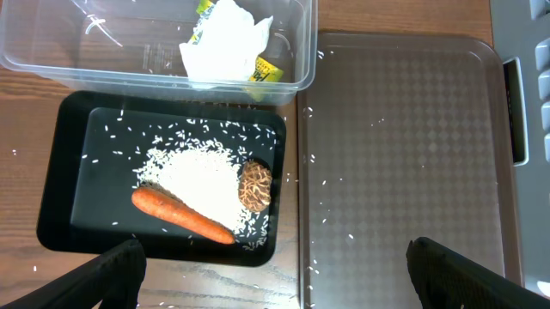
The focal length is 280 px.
would the black tray near <87, 202> be more than 10 cm across
(yes/no)
Yes
How much length does the black tray near <87, 202> have, in centimeters? Roughly is fine.
28
Tell me the distance between the white tissue near <220, 58> and the black tray near <87, 202>. (in centimeters) Roughly is fine.
25
